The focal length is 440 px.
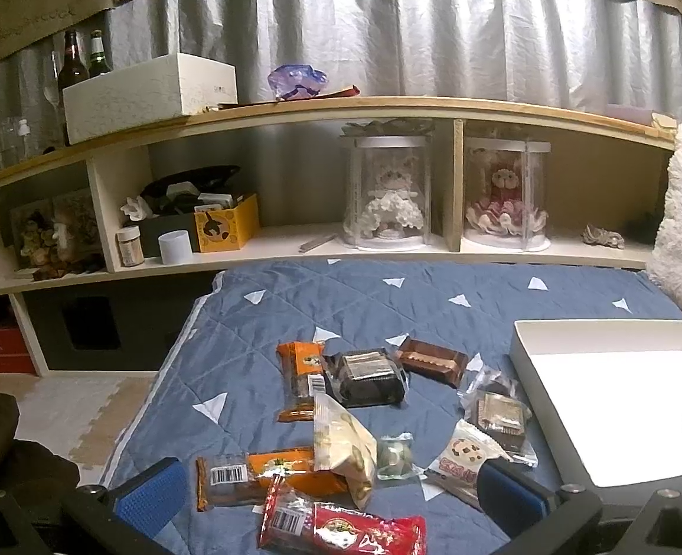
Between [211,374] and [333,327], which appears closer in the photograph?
[211,374]

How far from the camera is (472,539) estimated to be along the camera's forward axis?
298mm

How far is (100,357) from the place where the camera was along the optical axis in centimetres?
95.7

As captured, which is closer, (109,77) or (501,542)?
(501,542)

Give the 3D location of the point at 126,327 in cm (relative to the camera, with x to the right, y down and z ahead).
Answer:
(-49.1, 9.8, 92.1)

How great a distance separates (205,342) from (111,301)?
48.1cm

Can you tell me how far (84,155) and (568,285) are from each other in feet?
3.057

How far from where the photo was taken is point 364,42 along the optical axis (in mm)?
962

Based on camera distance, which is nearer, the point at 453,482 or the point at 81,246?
the point at 453,482

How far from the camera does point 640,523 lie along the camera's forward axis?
65 mm

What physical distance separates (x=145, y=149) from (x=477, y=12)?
0.862 meters

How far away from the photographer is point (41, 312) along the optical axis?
36.67 inches

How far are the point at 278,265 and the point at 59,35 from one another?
96.7cm

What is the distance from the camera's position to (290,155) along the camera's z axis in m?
1.042

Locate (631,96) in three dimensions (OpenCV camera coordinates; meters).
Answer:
(0.770, -0.531, 0.931)

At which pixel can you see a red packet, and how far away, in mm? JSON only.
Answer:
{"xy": [345, 537], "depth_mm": 277}

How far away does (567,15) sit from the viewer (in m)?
0.869

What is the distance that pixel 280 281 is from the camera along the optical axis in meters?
0.713

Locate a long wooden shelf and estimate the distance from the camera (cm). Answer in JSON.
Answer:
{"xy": [274, 112], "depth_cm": 72.2}
